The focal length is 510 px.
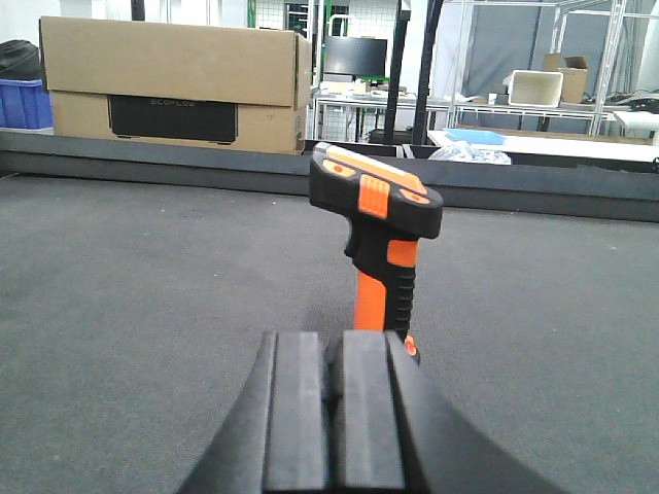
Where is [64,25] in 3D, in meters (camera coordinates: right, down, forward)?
(-0.482, -0.373, 0.926)

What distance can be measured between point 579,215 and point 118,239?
0.798m

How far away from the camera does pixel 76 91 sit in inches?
38.00

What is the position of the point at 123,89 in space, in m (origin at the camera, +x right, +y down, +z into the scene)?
(-0.390, -0.266, 0.961)

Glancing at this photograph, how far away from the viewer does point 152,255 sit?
63.6 centimetres

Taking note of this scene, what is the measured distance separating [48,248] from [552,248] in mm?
687

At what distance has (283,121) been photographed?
3.235ft

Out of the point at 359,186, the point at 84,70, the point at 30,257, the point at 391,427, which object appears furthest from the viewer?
the point at 84,70

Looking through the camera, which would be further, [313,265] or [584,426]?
[313,265]

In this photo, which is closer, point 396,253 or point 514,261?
point 396,253

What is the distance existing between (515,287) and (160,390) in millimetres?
419

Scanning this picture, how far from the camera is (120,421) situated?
343 mm

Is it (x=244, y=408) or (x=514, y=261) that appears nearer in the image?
(x=244, y=408)

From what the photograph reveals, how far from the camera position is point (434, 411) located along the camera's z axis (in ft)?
0.276

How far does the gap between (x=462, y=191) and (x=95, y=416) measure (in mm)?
766

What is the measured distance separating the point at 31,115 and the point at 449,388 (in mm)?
1661

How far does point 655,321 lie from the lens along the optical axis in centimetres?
53.5

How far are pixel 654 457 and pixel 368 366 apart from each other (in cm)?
34.6

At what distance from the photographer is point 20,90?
1.577 meters

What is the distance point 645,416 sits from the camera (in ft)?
1.258

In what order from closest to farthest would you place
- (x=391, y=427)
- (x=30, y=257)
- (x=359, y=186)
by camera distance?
(x=391, y=427)
(x=359, y=186)
(x=30, y=257)

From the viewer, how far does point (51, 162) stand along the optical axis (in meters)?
0.991

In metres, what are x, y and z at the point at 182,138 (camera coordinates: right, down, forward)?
(-0.289, -0.180, 0.997)
